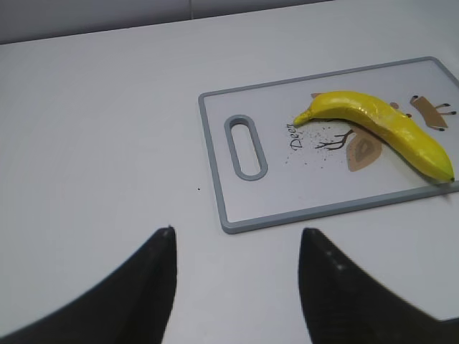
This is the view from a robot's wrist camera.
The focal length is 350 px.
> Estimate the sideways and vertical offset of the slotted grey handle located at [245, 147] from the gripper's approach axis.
You'd move 1.4cm to the right and 6.8cm down.
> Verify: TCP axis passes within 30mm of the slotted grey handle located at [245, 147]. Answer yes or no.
no
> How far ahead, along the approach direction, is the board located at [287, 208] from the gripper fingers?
24.2cm along the approach axis.
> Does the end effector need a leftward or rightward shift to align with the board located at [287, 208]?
I'd say right.
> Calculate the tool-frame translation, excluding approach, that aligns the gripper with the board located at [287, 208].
The gripper should go 5.7cm to the right and 11.2cm down.
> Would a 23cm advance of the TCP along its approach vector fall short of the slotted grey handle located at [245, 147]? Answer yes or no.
yes
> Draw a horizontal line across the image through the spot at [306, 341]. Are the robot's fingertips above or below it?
The robot's fingertips appear above the spot at [306, 341] in the image.
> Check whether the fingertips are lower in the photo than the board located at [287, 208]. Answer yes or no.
Yes.
